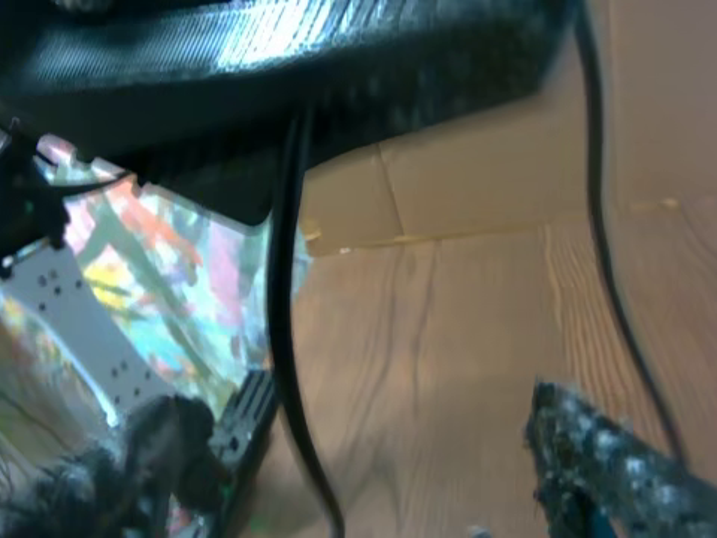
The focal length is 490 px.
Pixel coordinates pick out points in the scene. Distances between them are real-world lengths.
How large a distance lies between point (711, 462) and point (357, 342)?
17.70 inches

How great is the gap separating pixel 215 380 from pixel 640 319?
109.4 cm

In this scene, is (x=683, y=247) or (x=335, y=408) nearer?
(x=335, y=408)

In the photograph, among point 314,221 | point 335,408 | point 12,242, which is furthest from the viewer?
point 314,221

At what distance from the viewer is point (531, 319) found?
2.265ft

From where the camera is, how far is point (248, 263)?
1.11m

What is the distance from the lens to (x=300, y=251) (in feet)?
3.44

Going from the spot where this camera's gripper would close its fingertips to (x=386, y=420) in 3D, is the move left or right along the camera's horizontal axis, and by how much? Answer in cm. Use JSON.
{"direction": "right", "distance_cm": 3.8}

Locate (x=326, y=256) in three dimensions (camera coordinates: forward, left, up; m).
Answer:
(1.026, 0.068, 0.027)

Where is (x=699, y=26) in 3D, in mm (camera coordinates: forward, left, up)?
(672, -467, 332)

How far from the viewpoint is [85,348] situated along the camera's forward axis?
1.416ft

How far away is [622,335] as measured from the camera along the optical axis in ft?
2.04

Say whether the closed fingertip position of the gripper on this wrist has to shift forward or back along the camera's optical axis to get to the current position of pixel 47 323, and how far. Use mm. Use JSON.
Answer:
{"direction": "forward", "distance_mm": 316}

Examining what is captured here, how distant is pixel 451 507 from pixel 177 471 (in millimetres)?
475

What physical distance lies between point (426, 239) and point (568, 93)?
0.35 metres

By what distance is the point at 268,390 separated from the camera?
691mm

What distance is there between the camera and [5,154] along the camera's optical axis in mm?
378

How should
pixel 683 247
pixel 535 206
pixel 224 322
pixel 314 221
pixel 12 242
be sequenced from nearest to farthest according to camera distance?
1. pixel 12 242
2. pixel 683 247
3. pixel 535 206
4. pixel 314 221
5. pixel 224 322

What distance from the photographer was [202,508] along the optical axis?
1.781ft

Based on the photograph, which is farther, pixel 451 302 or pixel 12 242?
pixel 451 302

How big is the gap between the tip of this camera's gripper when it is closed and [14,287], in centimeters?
41.1

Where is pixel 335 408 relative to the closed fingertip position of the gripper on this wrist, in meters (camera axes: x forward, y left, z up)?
(0.561, 0.028, -0.154)

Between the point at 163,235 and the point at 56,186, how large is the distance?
72.6cm

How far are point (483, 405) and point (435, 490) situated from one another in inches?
4.84

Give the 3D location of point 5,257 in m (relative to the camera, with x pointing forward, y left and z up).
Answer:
(0.388, 0.292, 0.009)

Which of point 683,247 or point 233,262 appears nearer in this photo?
point 683,247

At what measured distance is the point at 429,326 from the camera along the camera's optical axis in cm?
74.0
